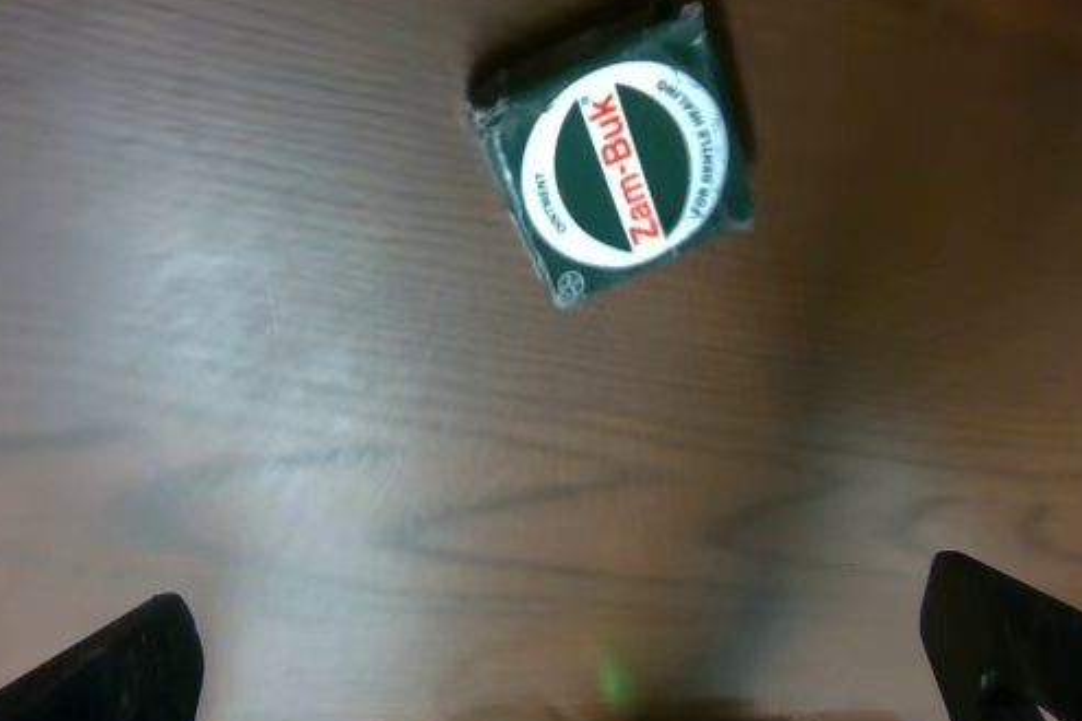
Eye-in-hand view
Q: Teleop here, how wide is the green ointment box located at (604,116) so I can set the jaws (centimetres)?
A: Best guess: 6.1 cm.
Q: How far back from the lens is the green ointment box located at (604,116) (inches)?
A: Close to 7.0 in.
